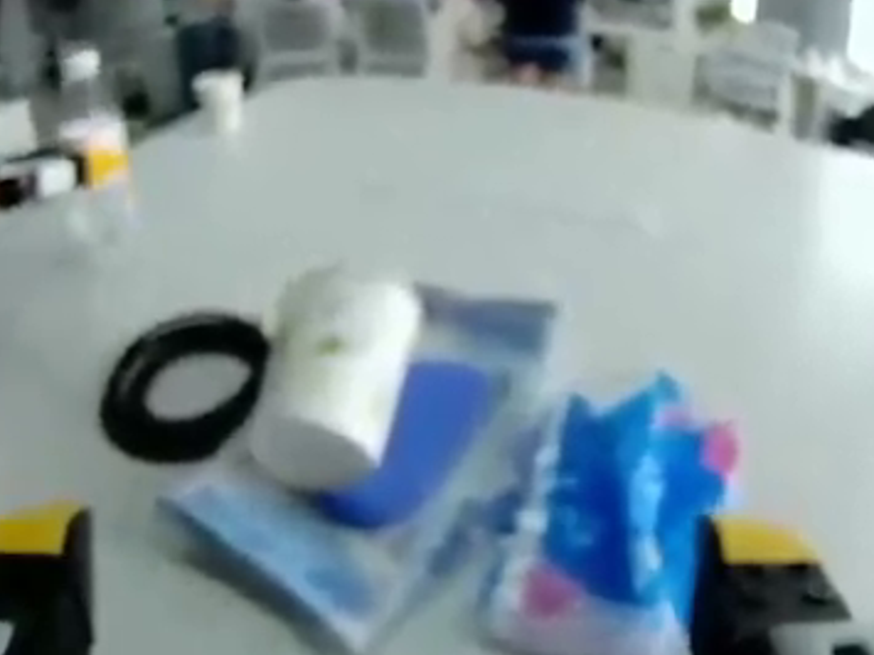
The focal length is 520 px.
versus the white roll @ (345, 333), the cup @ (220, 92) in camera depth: farther
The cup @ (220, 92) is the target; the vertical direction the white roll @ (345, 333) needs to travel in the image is up.
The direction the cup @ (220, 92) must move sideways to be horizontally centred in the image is right.
